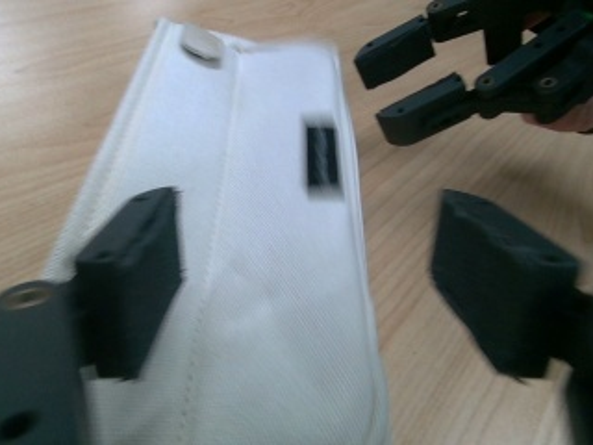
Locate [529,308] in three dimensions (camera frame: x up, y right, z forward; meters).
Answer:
(-0.016, 0.042, 0.074)

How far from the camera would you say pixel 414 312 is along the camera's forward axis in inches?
7.32

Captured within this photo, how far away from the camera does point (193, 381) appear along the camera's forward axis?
13.4 centimetres

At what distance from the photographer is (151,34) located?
10.42 inches

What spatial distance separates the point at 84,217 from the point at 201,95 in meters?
0.101

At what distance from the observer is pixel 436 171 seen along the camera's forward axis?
10.03 inches

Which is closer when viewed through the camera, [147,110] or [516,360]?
[516,360]

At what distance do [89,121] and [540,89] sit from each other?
0.675ft

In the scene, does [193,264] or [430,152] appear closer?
[193,264]

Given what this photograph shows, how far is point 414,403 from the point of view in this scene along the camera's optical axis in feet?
0.523

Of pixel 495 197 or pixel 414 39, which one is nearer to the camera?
pixel 414 39

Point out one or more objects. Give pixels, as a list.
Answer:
- small black label (321, 160)

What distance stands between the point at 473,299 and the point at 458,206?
0.84 inches

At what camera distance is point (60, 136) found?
19.1 cm

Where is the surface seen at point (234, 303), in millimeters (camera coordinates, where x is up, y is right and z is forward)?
(-33, -26, 164)

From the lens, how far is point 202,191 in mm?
193

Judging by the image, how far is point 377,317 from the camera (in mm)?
179

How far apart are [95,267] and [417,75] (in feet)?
1.029
